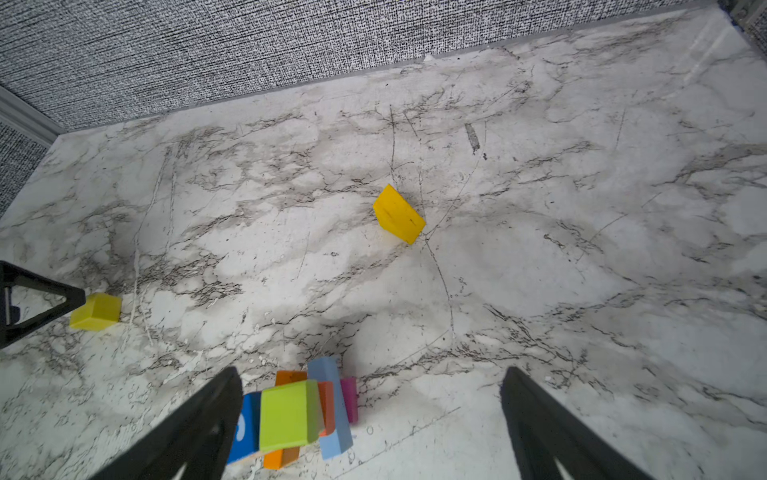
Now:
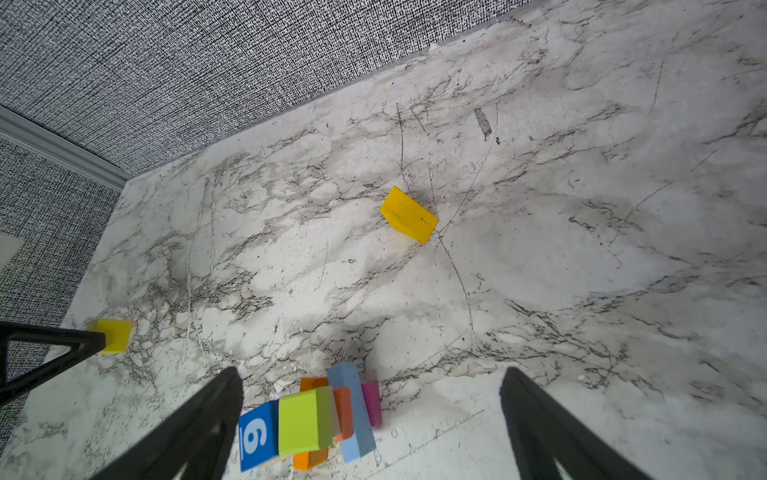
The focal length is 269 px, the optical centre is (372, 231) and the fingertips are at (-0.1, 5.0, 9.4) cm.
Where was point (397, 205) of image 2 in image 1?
[390, 204]
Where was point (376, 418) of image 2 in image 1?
[353, 415]
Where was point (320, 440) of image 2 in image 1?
[309, 434]
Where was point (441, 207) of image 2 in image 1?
[429, 211]
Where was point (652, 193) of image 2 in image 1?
[612, 221]
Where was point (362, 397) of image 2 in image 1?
[341, 393]
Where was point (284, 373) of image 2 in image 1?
[251, 366]
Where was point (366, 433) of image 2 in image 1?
[345, 429]
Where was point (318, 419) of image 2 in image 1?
[308, 412]
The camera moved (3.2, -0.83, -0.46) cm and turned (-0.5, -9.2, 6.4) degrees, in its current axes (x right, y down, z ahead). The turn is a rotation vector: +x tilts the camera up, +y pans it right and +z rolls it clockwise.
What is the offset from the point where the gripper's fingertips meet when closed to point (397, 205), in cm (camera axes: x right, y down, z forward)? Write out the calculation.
In image 1: (390, 204)
Lens distortion: small
With the camera's turn undone = (390, 204) rotated by (0.5, 9.2, -6.4) degrees = (431, 197)
Shift in x = 431 - 397 = 34 px
Pixels from centre = 431 - 372 = 59 px
Depth = (focal length * move right - pixels from centre * move ahead) / shift = (269 * 3.2 - 59 * (-0.46)) / 34 = (860.8 - (-27.14)) / 34 = 887.94 / 34 = 26.1 cm
Right of the camera: about 2.5 cm
Down from the camera: about -2.3 cm
Offset = (right, down, depth) - fingertips = (2.5, -2.3, 26.1) - (-0.1, 5.0, 9.4) = (2.6, -7.3, 16.7) cm
Between the fingers? no
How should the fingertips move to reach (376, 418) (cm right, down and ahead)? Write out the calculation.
In image 1: (353, 415)
Lens distortion: small
With the camera's turn undone = (353, 415) rotated by (0.5, 9.2, -6.4) degrees = (417, 412)
Shift in x = 417 - 376 = 41 px
Pixels from centre = 417 - 372 = 45 px
Depth = (focal length * move right - pixels from centre * move ahead) / shift = (269 * 3.2 - 45 * (-0.46)) / 41 = (860.8 - (-20.7)) / 41 = 881.5 / 41 = 21.5 cm
Right of the camera: about 0.3 cm
Down from the camera: about 14.1 cm
Offset = (right, down, depth) - fingertips = (0.3, 14.1, 21.5) - (-0.1, 5.0, 9.4) = (0.4, 9.1, 12.1) cm
Between the fingers? no
